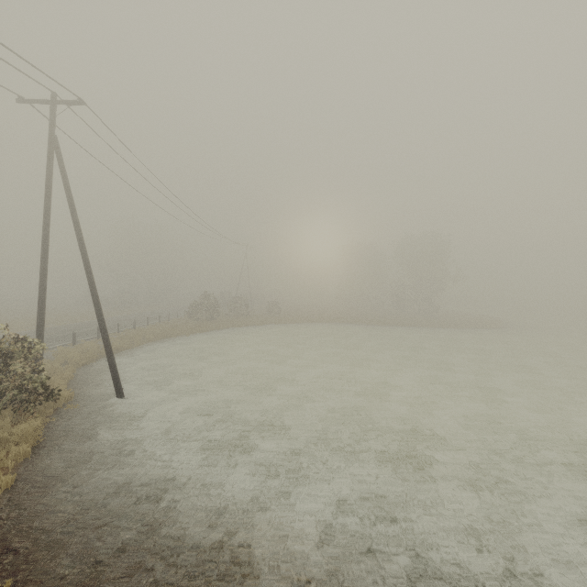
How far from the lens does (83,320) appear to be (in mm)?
33469

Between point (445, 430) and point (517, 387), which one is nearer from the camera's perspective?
point (445, 430)

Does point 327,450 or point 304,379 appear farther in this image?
point 304,379

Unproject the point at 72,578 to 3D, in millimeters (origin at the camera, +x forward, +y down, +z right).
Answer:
(4699, 4560, -3532)

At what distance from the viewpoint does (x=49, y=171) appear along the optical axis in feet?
39.9

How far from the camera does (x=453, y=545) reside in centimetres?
566

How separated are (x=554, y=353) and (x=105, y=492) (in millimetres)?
31222

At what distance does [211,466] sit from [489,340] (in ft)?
101

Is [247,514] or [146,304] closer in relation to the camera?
[247,514]

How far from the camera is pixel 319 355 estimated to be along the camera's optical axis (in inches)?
849

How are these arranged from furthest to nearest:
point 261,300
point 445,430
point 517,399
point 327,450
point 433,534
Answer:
1. point 261,300
2. point 517,399
3. point 445,430
4. point 327,450
5. point 433,534

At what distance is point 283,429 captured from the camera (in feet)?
33.2

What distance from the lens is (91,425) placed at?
9.78 m

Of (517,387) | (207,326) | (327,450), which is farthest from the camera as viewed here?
(207,326)

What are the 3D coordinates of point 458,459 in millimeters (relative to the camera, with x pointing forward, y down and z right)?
(8758, 4940, 4913)

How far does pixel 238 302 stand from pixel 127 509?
34.1 meters

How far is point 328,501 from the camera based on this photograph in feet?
22.0

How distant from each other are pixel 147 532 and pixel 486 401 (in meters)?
14.2
